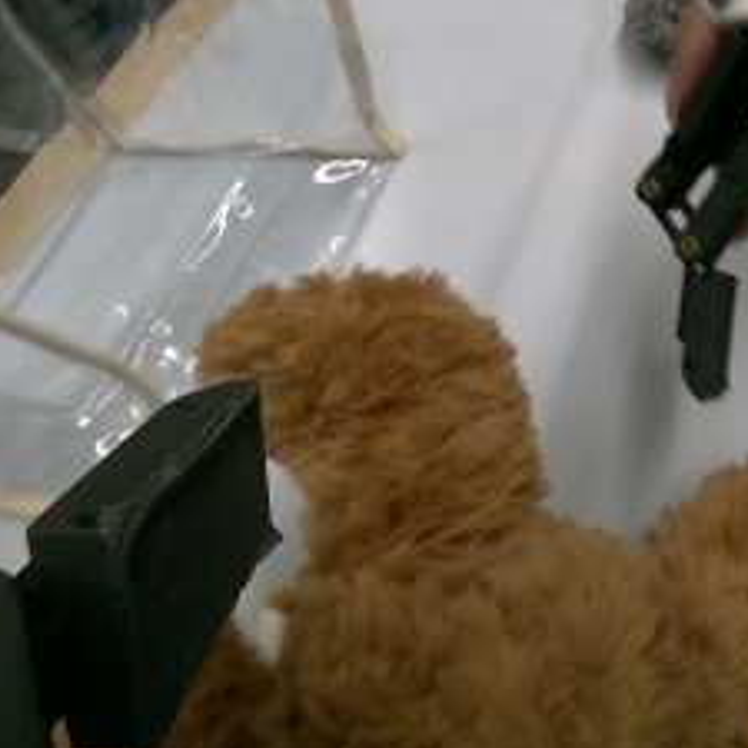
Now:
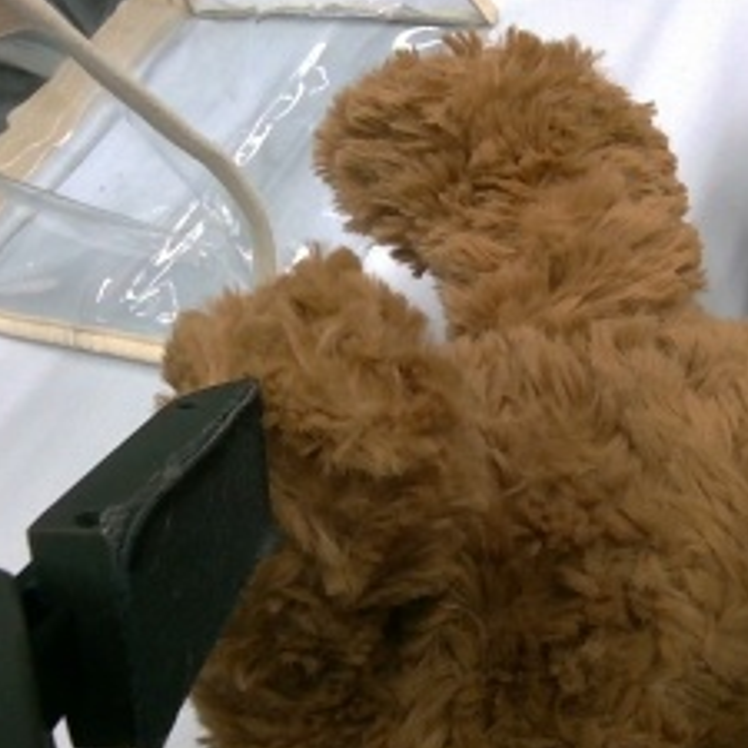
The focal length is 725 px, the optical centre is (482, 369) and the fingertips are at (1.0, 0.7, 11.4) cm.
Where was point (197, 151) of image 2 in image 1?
[84, 357]
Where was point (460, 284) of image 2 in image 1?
[317, 514]
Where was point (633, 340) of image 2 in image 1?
[455, 587]
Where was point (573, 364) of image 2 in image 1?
[395, 626]
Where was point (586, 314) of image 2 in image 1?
[418, 557]
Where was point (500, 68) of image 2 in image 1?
[344, 311]
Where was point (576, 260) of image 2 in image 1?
[411, 503]
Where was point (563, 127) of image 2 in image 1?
[404, 363]
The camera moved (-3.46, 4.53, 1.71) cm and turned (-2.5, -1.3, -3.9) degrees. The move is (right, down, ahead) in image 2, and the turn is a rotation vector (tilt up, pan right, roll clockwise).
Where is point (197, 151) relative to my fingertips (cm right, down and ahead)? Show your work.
Same point in image 1: (84, 357)
Lens distortion: small
With the camera's turn undone = (84, 357) rotated by (2.5, 1.3, 3.9) degrees = (107, 299)
Disparity in y = 299 - 151 = 148 px
Pixels from centre = 299 - 369 = -70 px
Depth = (focal length * move down - pixels from centre * move ahead) / disparity = (725 * 4.53 - (-70) * 1.71) / 148 = (3284.25 - (-119.7)) / 148 = 3403.95 / 148 = 23.0 cm
Right of the camera = (x - centre x) * depth / focal length = (197 - 482) * 23.0 / 725 = -9.0 cm
Down from the camera = (y - centre y) * depth / focal length = (151 - 369) * 23.0 / 725 = -6.9 cm
From the fingertips = (right, down, depth) - fingertips = (-9.0, -6.9, 23.0) - (1.0, 0.7, 11.4) = (-10.0, -7.6, 11.6) cm
Is that point where the fingertips would close? no
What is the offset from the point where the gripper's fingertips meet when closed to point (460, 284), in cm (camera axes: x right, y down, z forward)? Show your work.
Same point in image 1: (317, 514)
Lens distortion: small
With the camera's turn undone = (317, 514) rotated by (2.5, 1.3, 3.9) degrees = (327, 470)
Disparity in y = 470 - 284 = 186 px
Pixels from centre = 470 - 369 = 101 px
Depth = (focal length * move down - pixels from centre * move ahead) / disparity = (725 * 4.53 - 101 * 1.71) / 186 = (3284.25 - 172.71) / 186 = 3111.54 / 186 = 16.7 cm
Right of the camera = (x - centre x) * depth / focal length = (460 - 482) * 16.7 / 725 = -0.5 cm
Down from the camera = (y - centre y) * depth / focal length = (284 - 369) * 16.7 / 725 = -2.0 cm
From the fingertips = (right, down, depth) - fingertips = (-0.5, -2.0, 16.7) - (1.0, 0.7, 11.4) = (-1.5, -2.7, 5.3) cm
Is that point where the fingertips would close? no
